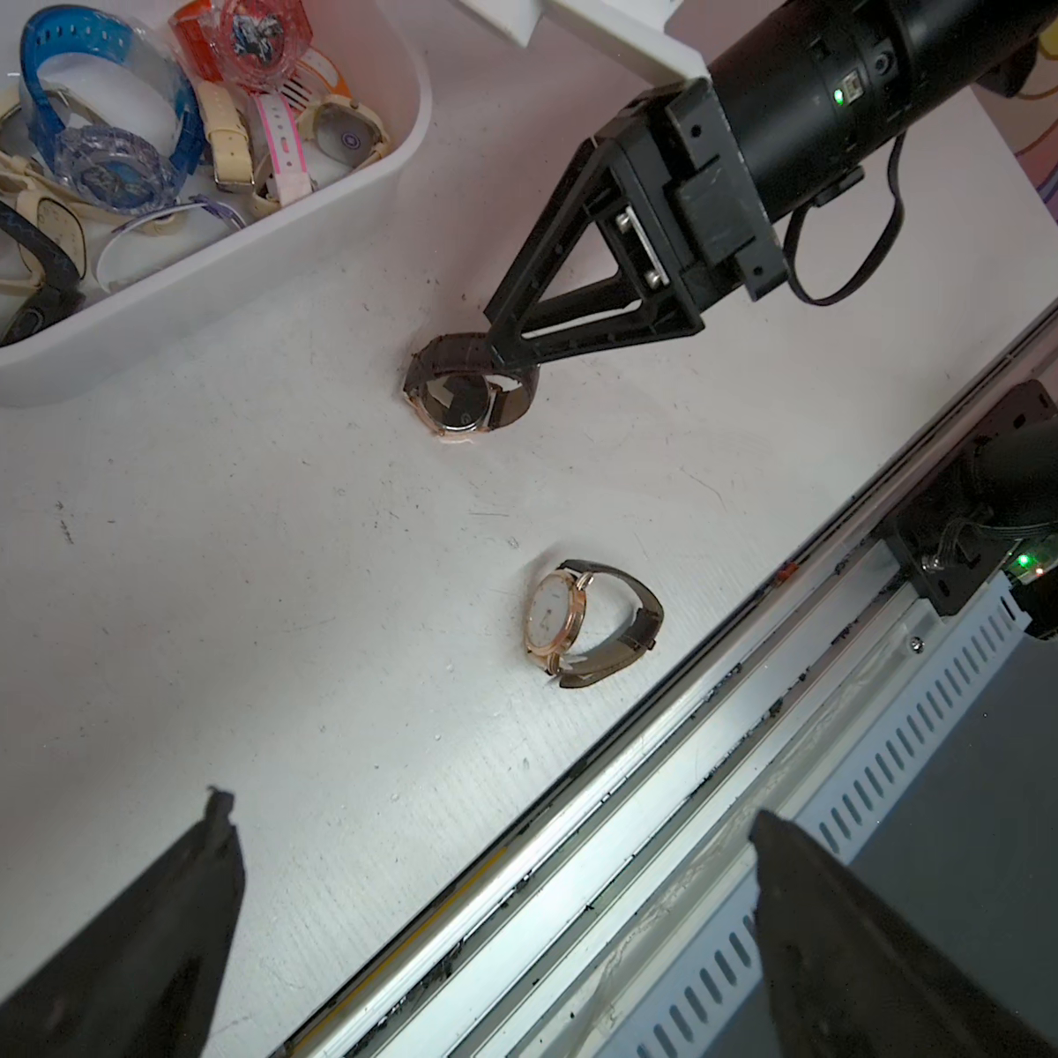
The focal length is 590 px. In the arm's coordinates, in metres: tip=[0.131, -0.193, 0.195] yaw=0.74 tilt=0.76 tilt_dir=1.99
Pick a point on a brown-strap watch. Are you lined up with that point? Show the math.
Brown-strap watch: at (469, 395)
Where the gripper would land if it went straight down: (372, 739)
Gap right in the image ~ 0.037 m
Gap up in the image ~ 0.147 m
Image right, in the arm's axes = (cos(yaw), sin(yaw)) = (cos(0.74), sin(0.74)) = (0.738, 0.674)
Image up, in the arm's axes = (-sin(yaw), cos(yaw)) = (-0.674, 0.738)
Move = gap right * image right + gap up * image up = 0.037 * (0.738, 0.674) + 0.147 * (-0.674, 0.738) = (-0.072, 0.133) m
Target = tip + move = (0.131, -0.193) + (-0.072, 0.133) = (0.059, -0.060) m
Length of the move = sqrt((-0.072)**2 + 0.133**2) = 0.151 m
Lined up (within 0.02 m)? 0.151 >= 0.02, so no
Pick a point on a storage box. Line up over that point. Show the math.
Storage box: at (190, 311)
Where the gripper would land if it went straight down: (372, 739)
Gap right in the image ~ -0.085 m
Gap up in the image ~ 0.166 m
Image right, in the arm's axes = (cos(yaw), sin(yaw)) = (cos(0.74), sin(0.74)) = (0.738, 0.674)
Image up, in the arm's axes = (-sin(yaw), cos(yaw)) = (-0.674, 0.738)
Move = gap right * image right + gap up * image up = -0.085 * (0.738, 0.674) + 0.166 * (-0.674, 0.738) = (-0.175, 0.065) m
Target = tip + move = (0.131, -0.193) + (-0.175, 0.065) = (-0.044, -0.128) m
Length of the move = sqrt((-0.175)**2 + 0.065**2) = 0.187 m
Lined up before the move (within 0.02 m)? 0.187 >= 0.02, so no
